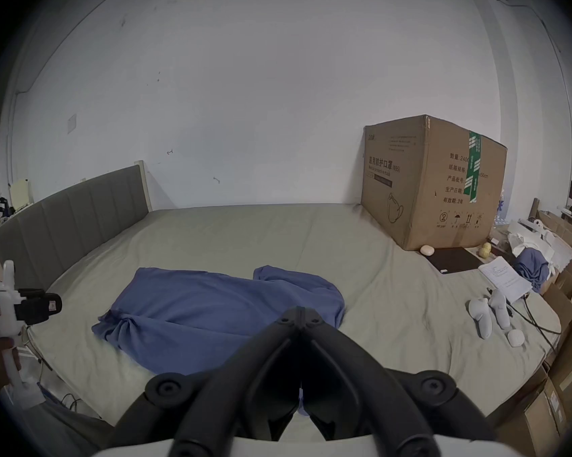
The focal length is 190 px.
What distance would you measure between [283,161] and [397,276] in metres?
0.898

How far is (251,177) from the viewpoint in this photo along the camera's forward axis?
3.807 ft

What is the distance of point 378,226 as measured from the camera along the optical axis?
84.3cm

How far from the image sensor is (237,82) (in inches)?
35.96

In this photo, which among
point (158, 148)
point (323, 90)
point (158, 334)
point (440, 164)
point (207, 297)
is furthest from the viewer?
point (158, 148)

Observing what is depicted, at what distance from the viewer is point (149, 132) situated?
3.385ft

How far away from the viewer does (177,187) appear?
1.196 metres

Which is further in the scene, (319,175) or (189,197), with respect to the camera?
(189,197)

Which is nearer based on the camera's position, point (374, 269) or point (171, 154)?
point (374, 269)

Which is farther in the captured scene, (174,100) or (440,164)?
(174,100)

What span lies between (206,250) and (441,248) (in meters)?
0.941

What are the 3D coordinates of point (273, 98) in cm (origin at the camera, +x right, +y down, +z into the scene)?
(-8.2, -75.9, 95.7)

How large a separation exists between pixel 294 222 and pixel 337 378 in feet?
2.813

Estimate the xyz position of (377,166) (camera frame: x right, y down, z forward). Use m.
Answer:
(0.471, -0.324, 0.893)

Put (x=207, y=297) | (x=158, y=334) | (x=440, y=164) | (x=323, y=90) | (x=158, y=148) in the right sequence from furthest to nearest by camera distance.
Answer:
(x=158, y=148), (x=323, y=90), (x=440, y=164), (x=207, y=297), (x=158, y=334)

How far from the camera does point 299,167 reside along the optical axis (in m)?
1.126

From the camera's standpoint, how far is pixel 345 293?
0.455m

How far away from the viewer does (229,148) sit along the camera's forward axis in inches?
42.83

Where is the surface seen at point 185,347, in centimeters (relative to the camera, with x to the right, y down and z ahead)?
(-20.8, 24.1, 31.0)

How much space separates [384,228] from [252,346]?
89.1 centimetres

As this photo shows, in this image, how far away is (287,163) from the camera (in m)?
1.118

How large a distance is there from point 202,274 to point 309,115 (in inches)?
39.34

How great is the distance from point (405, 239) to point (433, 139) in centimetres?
38.2
